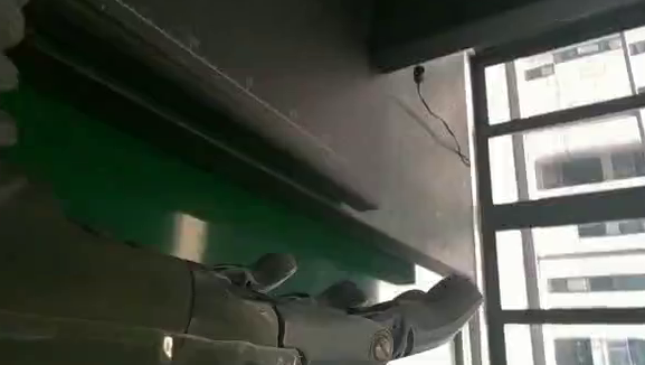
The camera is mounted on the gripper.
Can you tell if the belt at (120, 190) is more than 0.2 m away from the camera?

Yes

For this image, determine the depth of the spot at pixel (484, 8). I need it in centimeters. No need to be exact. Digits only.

44

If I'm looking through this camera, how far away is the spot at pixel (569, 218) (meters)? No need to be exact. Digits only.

2.94

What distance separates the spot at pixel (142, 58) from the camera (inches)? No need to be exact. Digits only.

11

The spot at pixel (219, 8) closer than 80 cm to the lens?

Yes

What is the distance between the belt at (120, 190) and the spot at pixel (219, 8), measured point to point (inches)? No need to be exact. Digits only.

6

